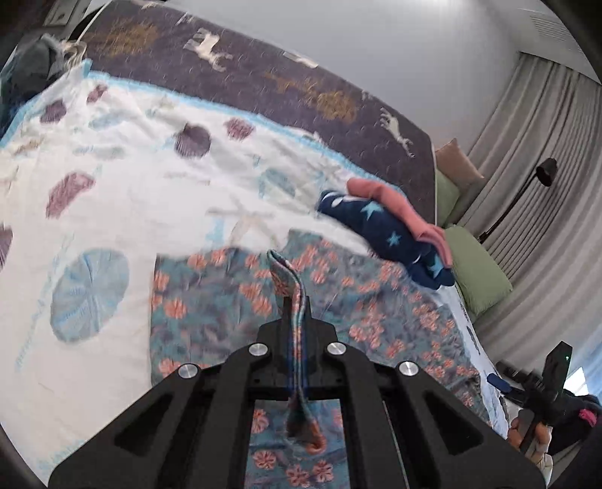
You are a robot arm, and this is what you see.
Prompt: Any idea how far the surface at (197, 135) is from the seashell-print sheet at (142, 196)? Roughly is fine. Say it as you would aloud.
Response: Thirty-two centimetres.

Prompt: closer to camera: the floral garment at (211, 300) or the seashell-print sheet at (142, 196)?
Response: The floral garment.

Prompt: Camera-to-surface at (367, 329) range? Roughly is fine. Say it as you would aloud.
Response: Twenty-six centimetres.

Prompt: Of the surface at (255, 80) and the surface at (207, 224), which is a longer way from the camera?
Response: The surface at (255, 80).

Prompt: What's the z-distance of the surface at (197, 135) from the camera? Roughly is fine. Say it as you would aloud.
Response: Fifty-one centimetres.

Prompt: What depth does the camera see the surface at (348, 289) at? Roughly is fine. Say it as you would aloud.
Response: Twenty-nine centimetres.

